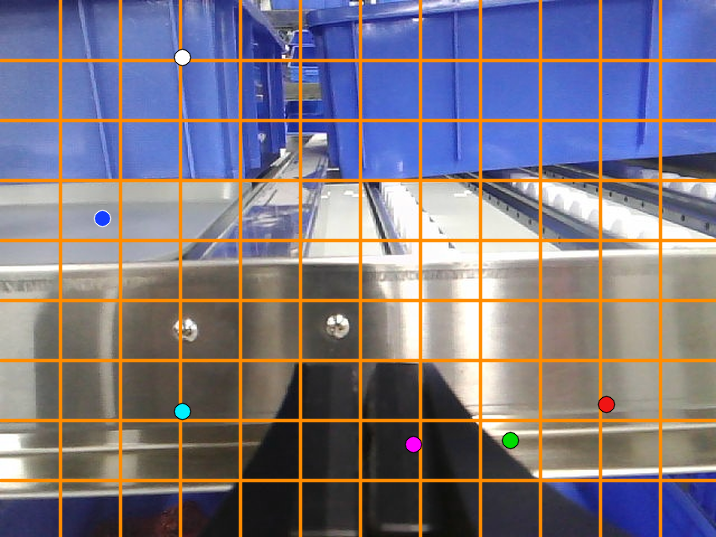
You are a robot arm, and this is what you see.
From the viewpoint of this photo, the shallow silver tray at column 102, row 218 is 37.8cm away.
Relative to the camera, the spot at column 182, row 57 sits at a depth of 42.7cm.
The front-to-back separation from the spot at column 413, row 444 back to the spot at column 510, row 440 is 13.4cm.
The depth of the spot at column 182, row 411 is 21.2cm.
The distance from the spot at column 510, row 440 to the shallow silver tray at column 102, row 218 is 29.9cm.
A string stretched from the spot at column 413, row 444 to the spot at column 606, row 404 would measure 16.6cm.
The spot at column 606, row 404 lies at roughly 22.0cm from the camera.
